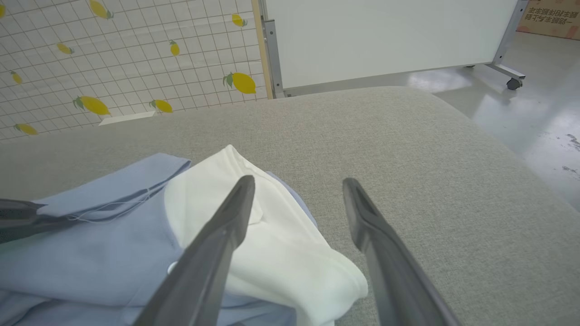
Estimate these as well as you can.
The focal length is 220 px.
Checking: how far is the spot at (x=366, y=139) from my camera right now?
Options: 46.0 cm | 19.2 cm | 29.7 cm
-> 29.7 cm
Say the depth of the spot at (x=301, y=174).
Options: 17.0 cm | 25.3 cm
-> 25.3 cm
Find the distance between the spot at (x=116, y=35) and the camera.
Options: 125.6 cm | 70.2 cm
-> 70.2 cm
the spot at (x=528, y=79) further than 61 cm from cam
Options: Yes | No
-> Yes
